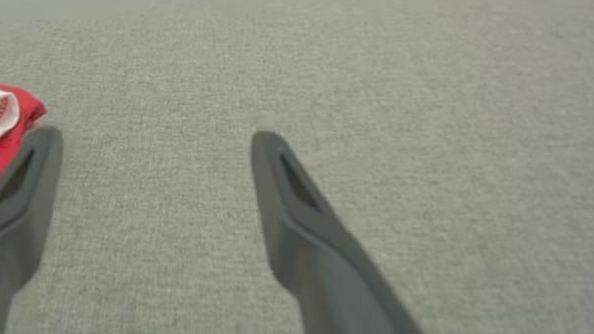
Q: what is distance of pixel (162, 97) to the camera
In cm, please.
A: ~25.6 centimetres
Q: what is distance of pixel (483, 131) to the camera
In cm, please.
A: ~25.2 centimetres
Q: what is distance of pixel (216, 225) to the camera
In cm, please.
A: ~19.7 centimetres
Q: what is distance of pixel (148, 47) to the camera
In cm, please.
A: ~29.9 centimetres
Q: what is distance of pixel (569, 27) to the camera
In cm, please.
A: ~33.7 centimetres
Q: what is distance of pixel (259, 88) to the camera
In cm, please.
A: ~26.7 centimetres
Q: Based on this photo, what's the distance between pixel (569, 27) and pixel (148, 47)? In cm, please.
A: ~26.1 centimetres
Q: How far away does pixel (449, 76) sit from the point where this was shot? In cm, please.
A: ~28.6 centimetres
